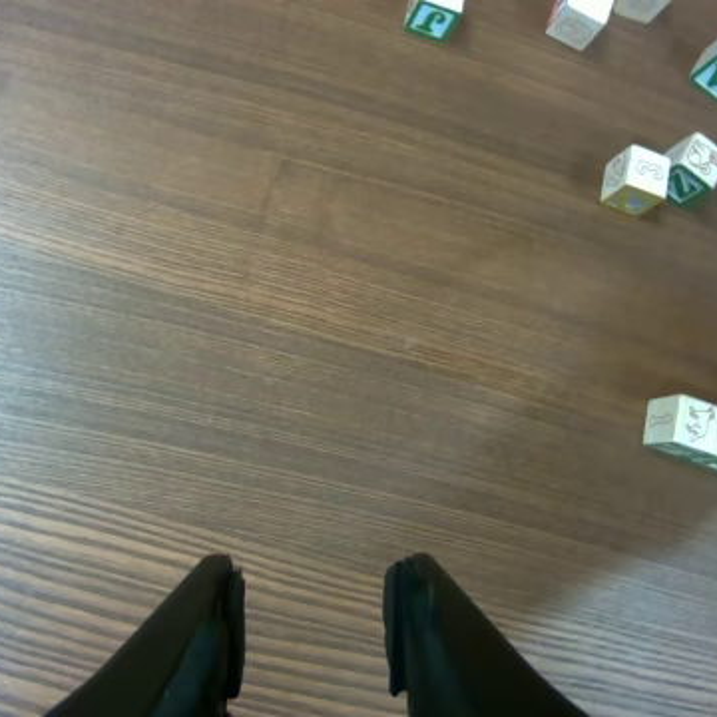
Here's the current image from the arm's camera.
### Down or up in the picture: which way must the cat cube at pixel (706,435) go to end up at the pale cube at pixel (702,160)?
up

### Suppose the fingers open to 0.08m. Is the pale cube at pixel (702,160) too wide to slip between them? (Y/N)
N

### Which lateral direction should the cat cube at pixel (706,435) be displaced in so that it is horizontally centred in the frame, the camera remaining stationary?
left

